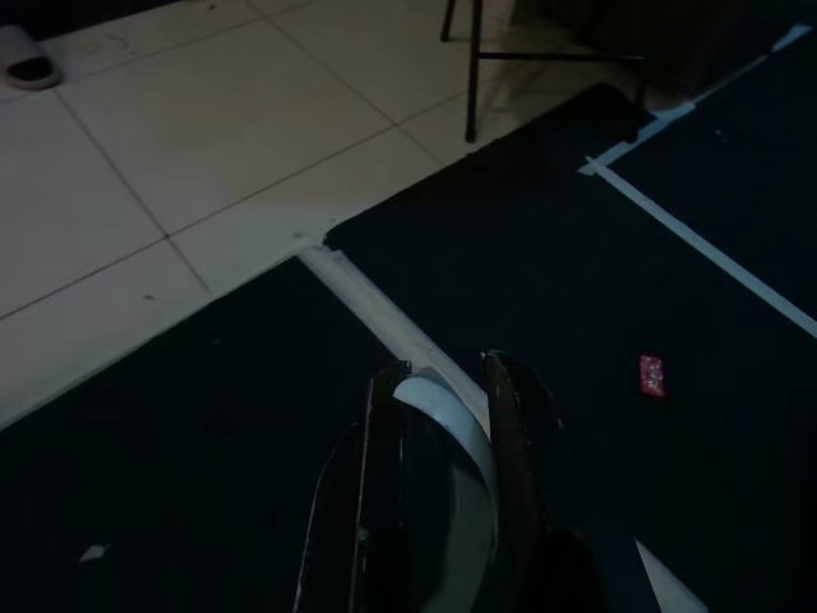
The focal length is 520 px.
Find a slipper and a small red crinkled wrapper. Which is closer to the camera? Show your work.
Slipper: at (26, 58), depth ~ 111.5 cm
Small red crinkled wrapper: at (651, 373), depth ~ 83.6 cm
Depths: 83.6 < 111.5
Closer to the camera: small red crinkled wrapper
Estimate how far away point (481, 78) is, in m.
1.256
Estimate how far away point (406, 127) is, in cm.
113.8
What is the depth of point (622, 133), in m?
1.173
